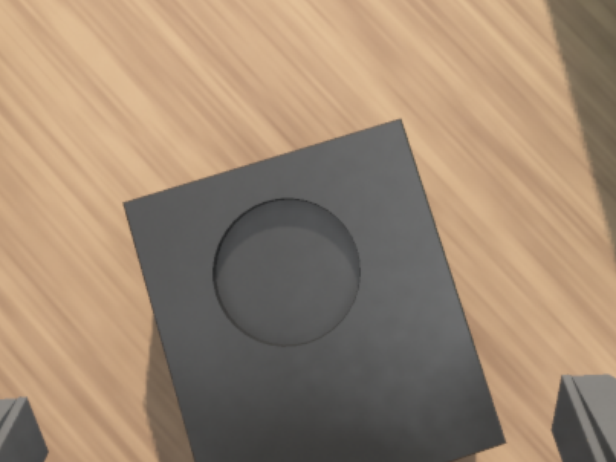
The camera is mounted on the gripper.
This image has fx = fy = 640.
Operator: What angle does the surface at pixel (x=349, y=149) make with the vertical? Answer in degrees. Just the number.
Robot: 90
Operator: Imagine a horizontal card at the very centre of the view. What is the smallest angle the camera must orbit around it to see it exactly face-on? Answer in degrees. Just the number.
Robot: 4
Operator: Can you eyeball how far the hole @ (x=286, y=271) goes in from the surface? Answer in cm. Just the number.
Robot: 0.4
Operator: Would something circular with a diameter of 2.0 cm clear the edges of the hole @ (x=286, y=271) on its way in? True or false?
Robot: true
